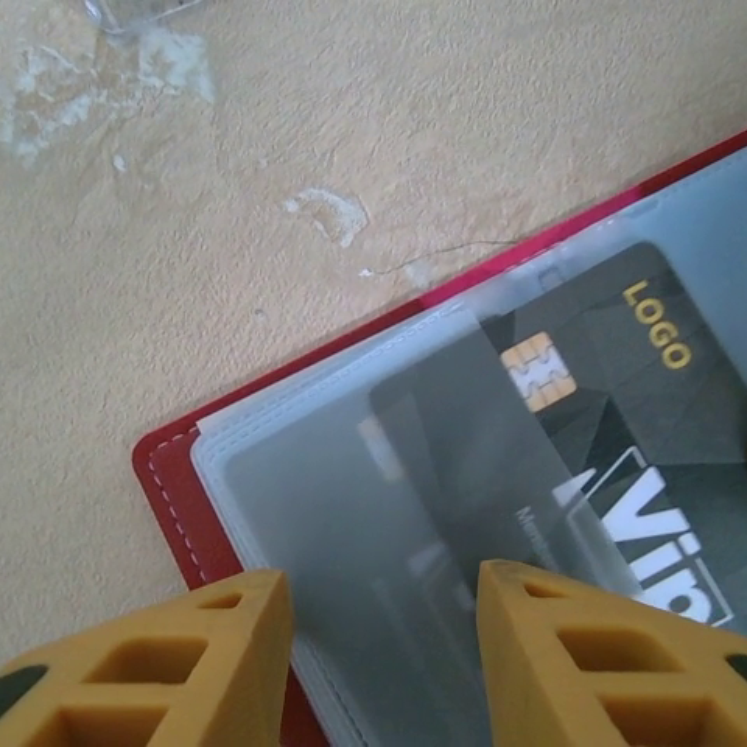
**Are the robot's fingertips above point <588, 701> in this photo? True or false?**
True

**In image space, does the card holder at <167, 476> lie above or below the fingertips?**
Above

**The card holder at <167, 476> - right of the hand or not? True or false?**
False

